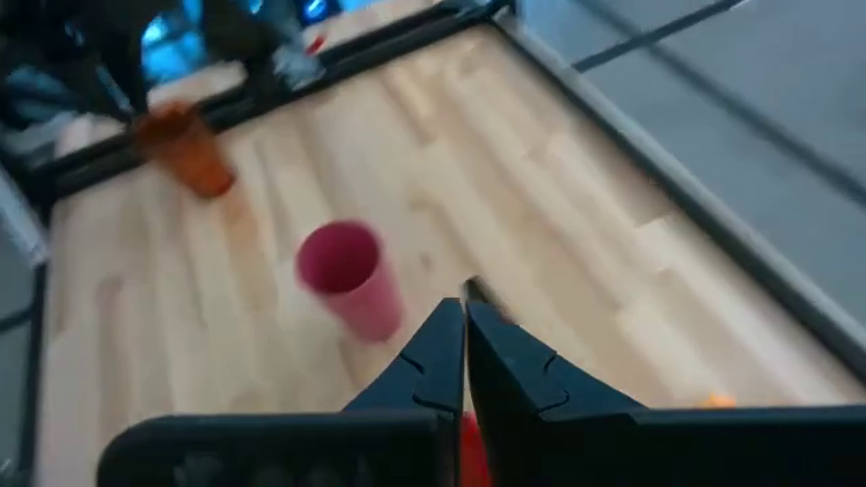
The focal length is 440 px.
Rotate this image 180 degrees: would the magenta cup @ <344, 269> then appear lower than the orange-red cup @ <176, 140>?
no
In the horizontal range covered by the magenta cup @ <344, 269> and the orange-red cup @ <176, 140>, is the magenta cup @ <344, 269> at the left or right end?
right
